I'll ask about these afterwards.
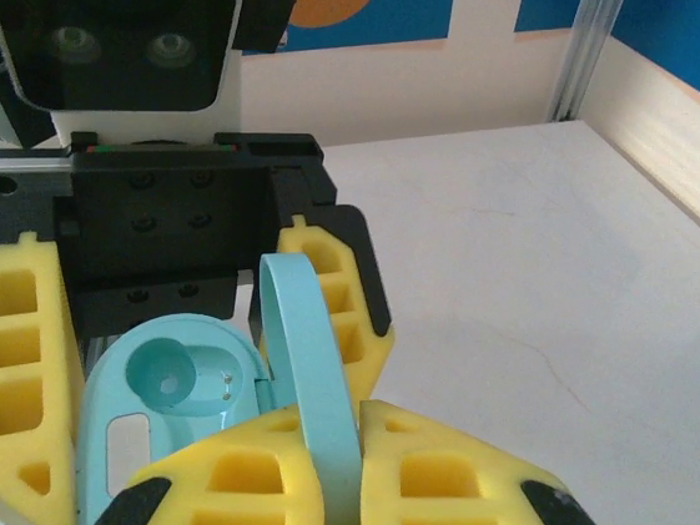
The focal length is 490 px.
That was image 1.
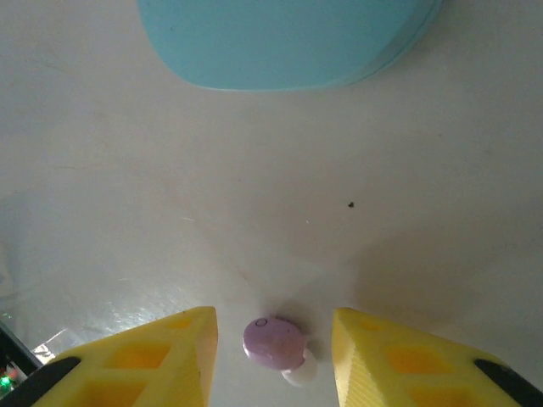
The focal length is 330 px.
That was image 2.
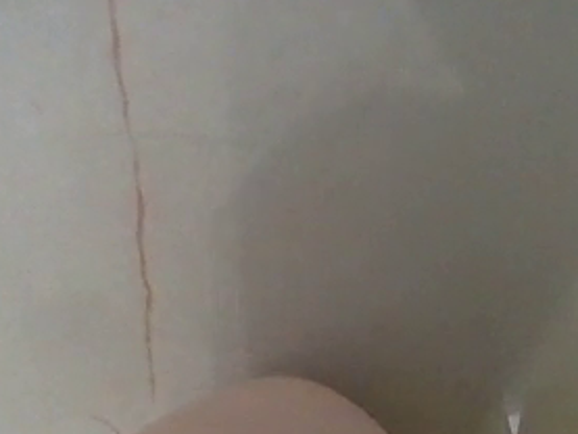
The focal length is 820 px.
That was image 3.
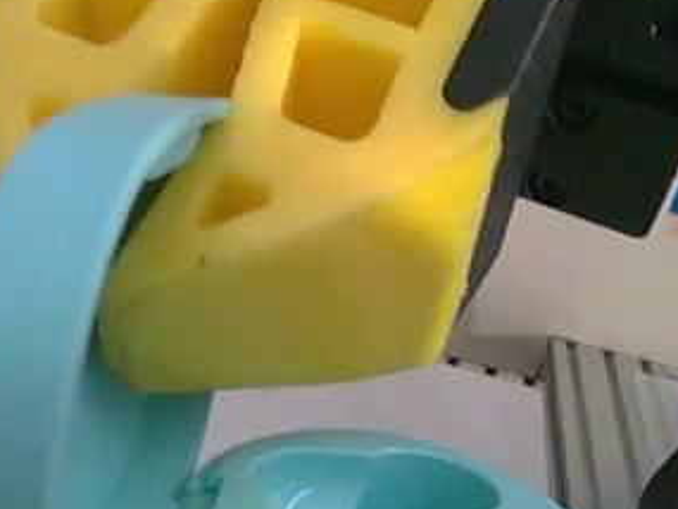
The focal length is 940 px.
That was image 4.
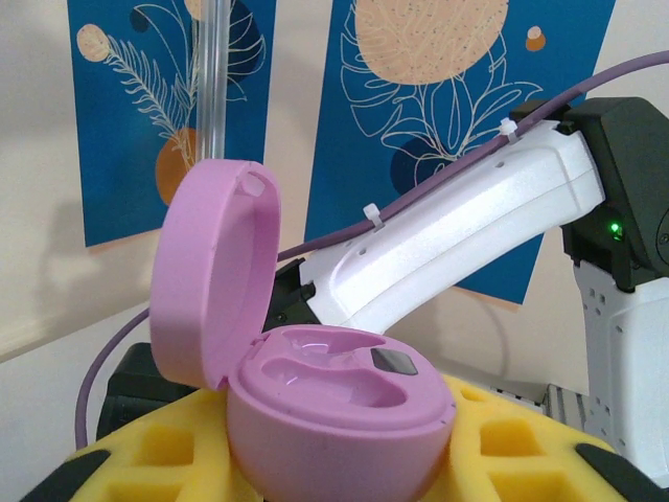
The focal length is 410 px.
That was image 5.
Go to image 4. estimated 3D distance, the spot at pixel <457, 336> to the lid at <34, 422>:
71.6 centimeters.
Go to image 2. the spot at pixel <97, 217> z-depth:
16.2 centimeters.
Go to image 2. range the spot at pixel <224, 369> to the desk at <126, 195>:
8.8 centimeters.
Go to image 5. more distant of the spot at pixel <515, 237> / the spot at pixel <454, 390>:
The spot at pixel <515, 237>.
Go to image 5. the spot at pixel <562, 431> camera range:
6.6 centimeters.
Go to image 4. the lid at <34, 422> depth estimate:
5.2 centimeters.
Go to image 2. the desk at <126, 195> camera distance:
14.1 centimeters.
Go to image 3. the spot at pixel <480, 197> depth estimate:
8.7 centimeters.
